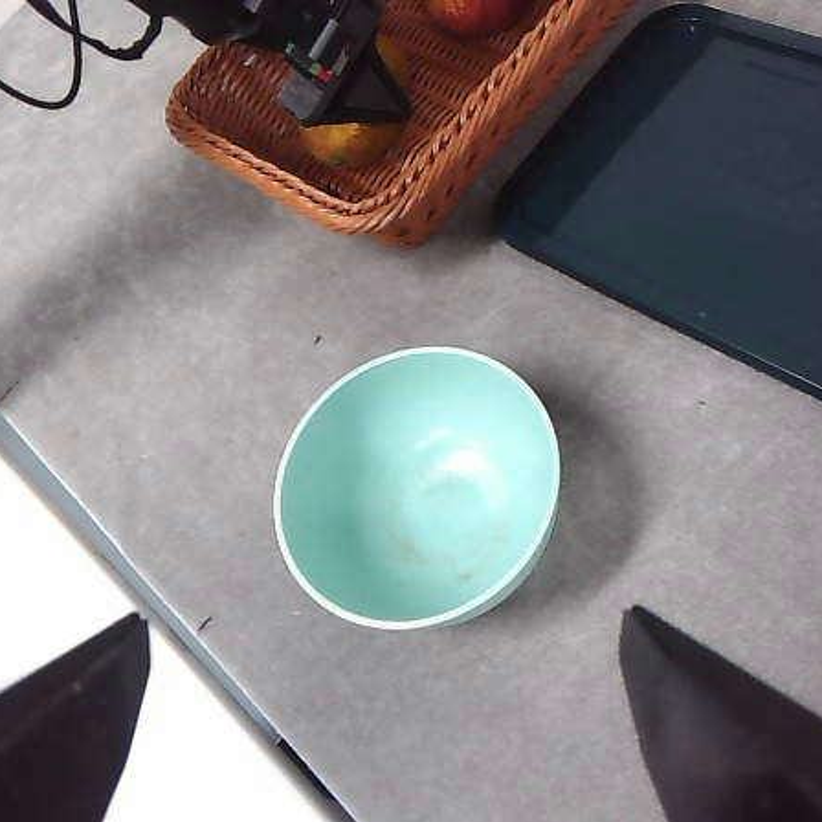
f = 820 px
**Question:** Is the tray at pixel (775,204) located on the left relative to the gripper in this image? (yes/no)
**Answer:** no

**Question:** What advance is still needed to bring the fingertips level with the basket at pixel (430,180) in cm? Round it.
**Answer:** roughly 30 centimeters

**Question:** what in-plane offset gets the end effector aligned with the basket in the wrist cam view
Answer in cm. Round it.
**Answer:** right by 2 centimeters; up by 4 centimeters

**Question:** Estimate how much forward motion is left before the fingertips draw level with the tray. Answer in cm. Round it.
**Answer:** roughly 28 centimeters

**Question:** What advance is still needed to bring the fingertips level with the bowl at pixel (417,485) in cm? Round it.
**Answer:** roughly 24 centimeters

**Question:** In this wrist-cam shot, is the bowl right of the fingers? (yes/no)
**Answer:** yes

